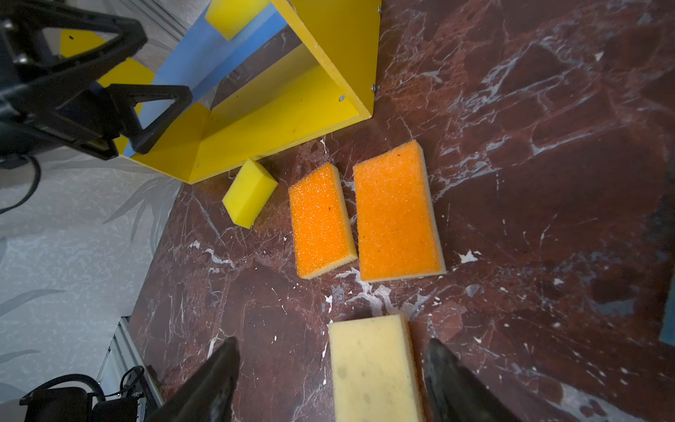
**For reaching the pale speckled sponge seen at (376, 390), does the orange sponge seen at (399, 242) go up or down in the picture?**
down

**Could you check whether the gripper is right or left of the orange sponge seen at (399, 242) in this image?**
left

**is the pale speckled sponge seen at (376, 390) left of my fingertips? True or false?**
false

